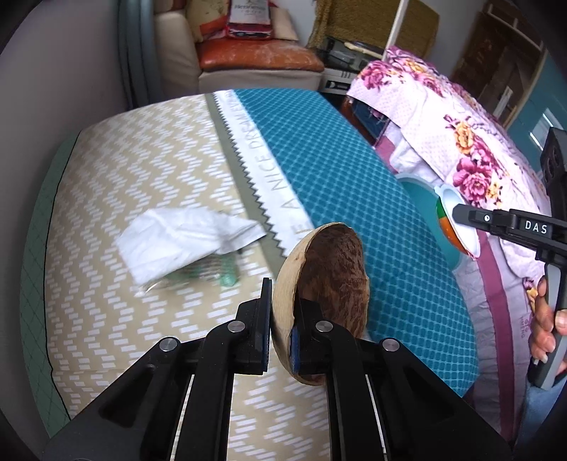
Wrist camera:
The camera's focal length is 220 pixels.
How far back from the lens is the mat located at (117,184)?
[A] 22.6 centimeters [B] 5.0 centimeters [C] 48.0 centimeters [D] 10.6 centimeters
A

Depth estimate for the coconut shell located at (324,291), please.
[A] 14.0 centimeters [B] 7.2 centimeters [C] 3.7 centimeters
A

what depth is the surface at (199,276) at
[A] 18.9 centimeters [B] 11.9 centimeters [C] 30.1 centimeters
A

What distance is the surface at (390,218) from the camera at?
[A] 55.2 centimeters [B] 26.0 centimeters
B

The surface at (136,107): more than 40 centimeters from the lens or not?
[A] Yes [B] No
A

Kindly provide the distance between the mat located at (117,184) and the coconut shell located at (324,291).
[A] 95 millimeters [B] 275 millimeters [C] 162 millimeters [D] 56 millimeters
B

